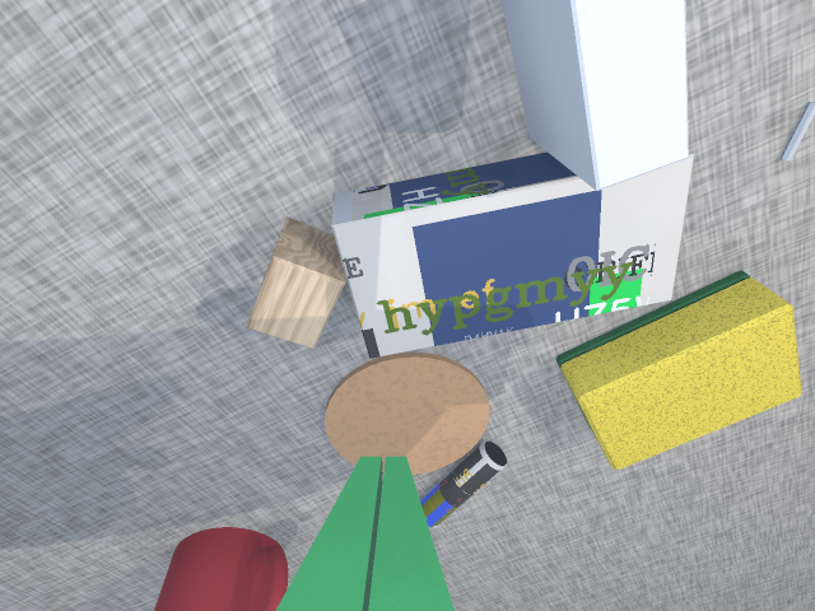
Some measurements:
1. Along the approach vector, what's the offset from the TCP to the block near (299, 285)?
That'd be 6.4 cm.
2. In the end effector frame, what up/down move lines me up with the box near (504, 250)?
Estimate: 2.7 cm up.
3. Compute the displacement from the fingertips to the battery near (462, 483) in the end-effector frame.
3.4 cm right, 12.9 cm down and 10.1 cm forward in the gripper frame.
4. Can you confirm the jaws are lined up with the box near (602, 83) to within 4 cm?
No.
